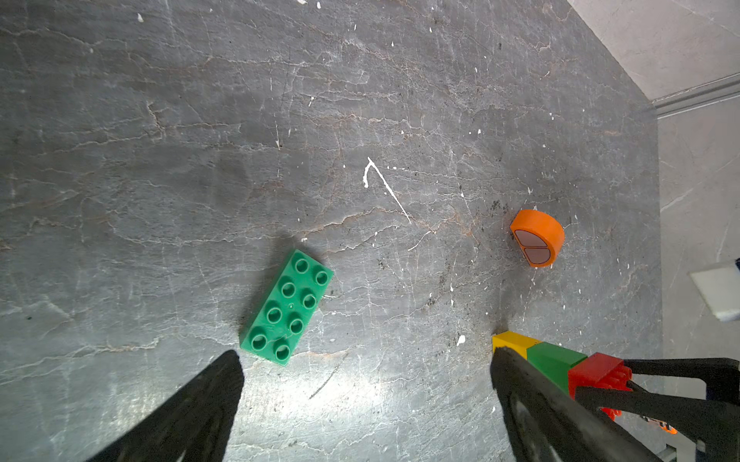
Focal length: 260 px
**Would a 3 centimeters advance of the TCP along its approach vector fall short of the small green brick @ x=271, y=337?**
yep

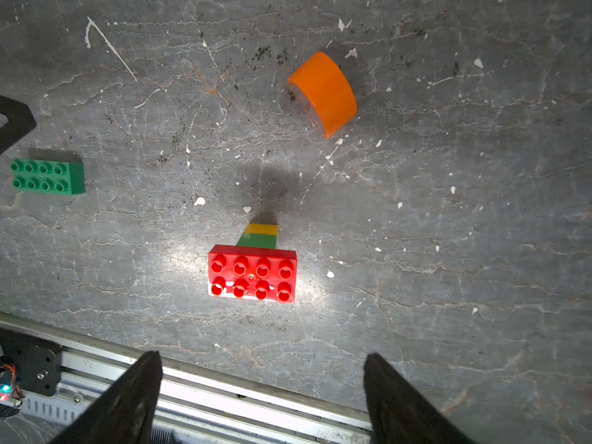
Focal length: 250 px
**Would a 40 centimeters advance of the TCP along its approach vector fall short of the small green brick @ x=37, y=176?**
nope

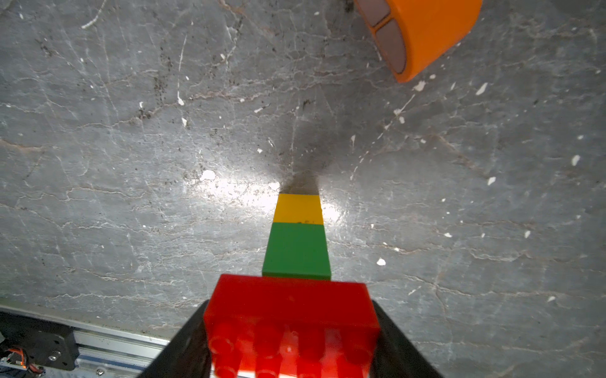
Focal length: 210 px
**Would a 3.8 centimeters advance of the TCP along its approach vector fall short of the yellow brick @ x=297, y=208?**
yep

